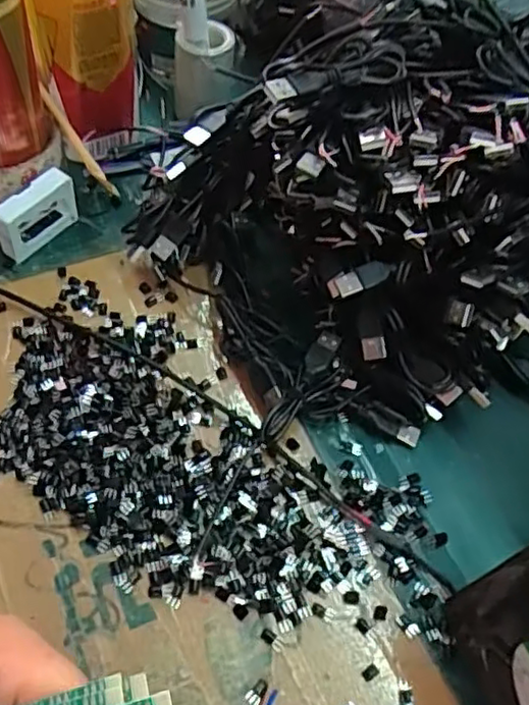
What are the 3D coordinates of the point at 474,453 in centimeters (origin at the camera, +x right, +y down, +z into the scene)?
(12.0, 6.0, 40.1)

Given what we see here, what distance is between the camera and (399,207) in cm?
35.6

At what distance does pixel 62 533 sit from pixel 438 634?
0.643 feet

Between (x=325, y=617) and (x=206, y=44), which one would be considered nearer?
(x=325, y=617)

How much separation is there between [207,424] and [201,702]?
0.472 feet

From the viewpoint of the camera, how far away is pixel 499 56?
35.2 cm

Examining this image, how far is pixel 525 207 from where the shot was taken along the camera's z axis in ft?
1.10

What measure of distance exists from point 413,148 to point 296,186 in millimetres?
64

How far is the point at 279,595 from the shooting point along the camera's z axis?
0.33 meters

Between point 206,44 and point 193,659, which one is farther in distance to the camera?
point 206,44

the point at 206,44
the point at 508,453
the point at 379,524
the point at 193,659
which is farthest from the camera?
the point at 206,44

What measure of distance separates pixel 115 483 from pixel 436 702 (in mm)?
188

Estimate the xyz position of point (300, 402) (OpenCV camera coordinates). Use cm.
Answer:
(1.9, 2.9, 37.8)

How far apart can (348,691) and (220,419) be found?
0.15 meters

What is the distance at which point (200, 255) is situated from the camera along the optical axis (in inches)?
17.42

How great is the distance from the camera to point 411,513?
1.214 ft

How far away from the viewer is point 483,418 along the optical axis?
16.41 inches

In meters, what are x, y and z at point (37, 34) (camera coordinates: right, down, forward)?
(-0.144, -0.199, 0.415)

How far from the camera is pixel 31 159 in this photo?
42.2cm

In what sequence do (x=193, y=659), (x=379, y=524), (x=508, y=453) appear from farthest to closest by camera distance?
(x=508, y=453), (x=379, y=524), (x=193, y=659)

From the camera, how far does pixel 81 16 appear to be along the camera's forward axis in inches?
15.86

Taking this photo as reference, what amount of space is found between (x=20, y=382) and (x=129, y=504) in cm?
10.1

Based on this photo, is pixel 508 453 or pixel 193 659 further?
pixel 508 453
